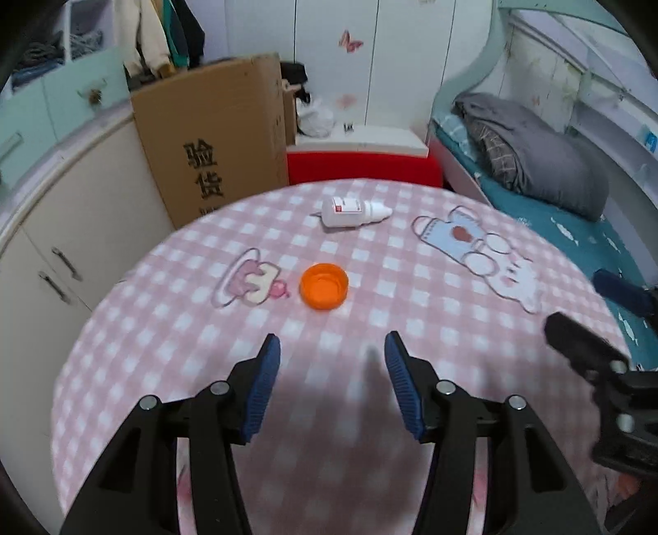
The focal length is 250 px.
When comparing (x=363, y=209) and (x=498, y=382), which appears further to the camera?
(x=363, y=209)

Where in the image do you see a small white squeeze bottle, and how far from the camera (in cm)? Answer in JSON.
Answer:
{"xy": [353, 211], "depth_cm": 18.9}

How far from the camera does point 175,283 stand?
16.7cm

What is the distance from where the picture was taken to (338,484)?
94mm

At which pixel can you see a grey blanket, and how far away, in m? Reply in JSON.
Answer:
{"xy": [530, 161], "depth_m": 0.683}

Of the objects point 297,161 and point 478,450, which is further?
point 297,161

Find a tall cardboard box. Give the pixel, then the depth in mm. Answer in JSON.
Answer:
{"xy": [217, 136], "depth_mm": 610}

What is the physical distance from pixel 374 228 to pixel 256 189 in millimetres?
686

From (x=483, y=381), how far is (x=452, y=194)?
0.656ft

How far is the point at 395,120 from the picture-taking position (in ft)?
3.945

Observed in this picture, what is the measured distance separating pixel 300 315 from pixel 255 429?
0.294 feet

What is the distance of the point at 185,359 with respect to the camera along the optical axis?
0.433 ft

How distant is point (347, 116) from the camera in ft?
3.886

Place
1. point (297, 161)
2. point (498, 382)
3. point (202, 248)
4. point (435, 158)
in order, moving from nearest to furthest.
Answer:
1. point (498, 382)
2. point (202, 248)
3. point (297, 161)
4. point (435, 158)

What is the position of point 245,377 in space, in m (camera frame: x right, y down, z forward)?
(-0.031, 0.037, 0.082)

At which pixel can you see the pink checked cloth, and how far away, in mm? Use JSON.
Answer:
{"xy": [164, 329], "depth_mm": 143}

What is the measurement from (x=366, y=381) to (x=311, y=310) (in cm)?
5.6

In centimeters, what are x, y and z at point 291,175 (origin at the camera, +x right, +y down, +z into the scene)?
(-17.7, -44.2, 105.8)

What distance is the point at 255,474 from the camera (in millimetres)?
95

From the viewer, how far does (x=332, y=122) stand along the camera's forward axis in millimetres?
1085

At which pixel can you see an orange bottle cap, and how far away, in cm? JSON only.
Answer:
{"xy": [324, 285], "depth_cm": 15.6}

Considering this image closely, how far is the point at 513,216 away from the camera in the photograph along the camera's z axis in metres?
0.699
